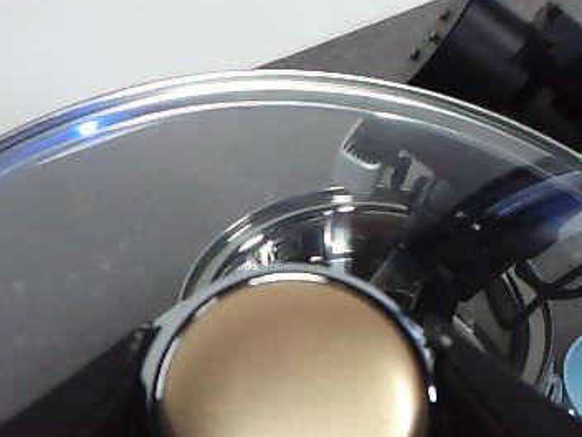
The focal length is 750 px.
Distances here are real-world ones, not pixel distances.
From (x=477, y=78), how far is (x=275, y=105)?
19.3 cm

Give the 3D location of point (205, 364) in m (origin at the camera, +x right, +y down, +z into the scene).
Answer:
(-0.012, 0.020, 0.105)

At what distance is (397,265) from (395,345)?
0.448 feet

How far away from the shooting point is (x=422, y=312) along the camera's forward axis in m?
0.27

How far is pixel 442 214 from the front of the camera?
0.23m

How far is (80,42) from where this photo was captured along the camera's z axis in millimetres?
852

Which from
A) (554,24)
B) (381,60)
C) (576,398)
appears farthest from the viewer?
(381,60)

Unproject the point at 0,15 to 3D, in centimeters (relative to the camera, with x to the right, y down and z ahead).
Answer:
(-30.6, -21.4, 78.8)

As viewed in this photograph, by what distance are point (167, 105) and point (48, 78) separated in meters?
0.72

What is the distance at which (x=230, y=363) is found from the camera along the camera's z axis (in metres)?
0.10

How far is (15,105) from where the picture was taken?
33.47 inches

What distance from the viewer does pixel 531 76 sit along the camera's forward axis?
1.175 ft

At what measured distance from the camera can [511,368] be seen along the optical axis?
1.195 feet

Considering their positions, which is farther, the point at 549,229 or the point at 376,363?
the point at 549,229

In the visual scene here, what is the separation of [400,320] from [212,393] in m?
0.03

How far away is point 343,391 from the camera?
4.03 inches

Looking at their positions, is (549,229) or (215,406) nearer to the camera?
(215,406)

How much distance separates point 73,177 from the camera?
187mm

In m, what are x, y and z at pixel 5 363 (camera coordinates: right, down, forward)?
(-0.066, 0.034, 0.177)

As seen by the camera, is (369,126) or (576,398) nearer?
(369,126)

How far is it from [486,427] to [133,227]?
0.393ft

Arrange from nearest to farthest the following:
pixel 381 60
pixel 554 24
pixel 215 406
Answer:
pixel 215 406 < pixel 554 24 < pixel 381 60

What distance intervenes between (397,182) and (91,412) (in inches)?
5.36
